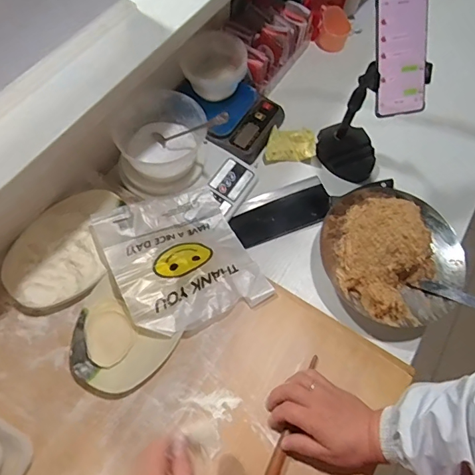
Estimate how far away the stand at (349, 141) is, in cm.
70.2
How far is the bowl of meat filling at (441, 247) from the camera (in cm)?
68.0
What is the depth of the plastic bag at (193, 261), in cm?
64.6
